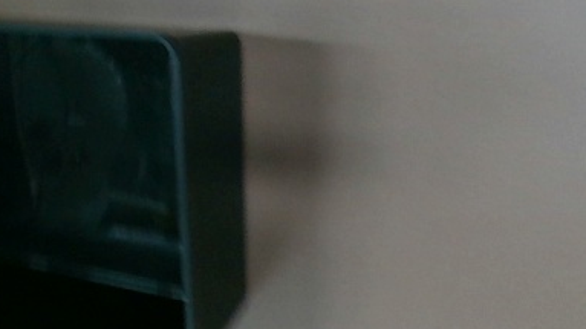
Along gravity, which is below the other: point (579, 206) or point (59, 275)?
Point (579, 206)
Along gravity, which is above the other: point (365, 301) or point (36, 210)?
Point (36, 210)
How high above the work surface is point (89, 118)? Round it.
2 centimetres
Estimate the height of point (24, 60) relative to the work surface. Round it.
2 centimetres
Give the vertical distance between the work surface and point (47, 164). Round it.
2 centimetres
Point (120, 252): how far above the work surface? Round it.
2 centimetres
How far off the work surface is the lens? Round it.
38 centimetres
